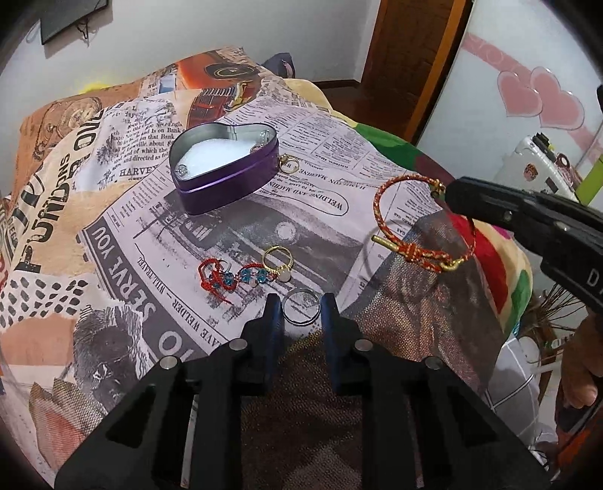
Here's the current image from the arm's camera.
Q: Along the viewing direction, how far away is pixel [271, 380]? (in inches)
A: 2.7 inches
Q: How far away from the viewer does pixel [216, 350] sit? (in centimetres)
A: 7.3 centimetres
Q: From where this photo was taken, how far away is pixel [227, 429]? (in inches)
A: 1.6 inches
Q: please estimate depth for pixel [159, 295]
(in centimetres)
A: 12.3 centimetres
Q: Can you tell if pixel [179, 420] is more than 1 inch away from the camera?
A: yes
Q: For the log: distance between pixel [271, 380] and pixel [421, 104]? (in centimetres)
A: 121.5 centimetres
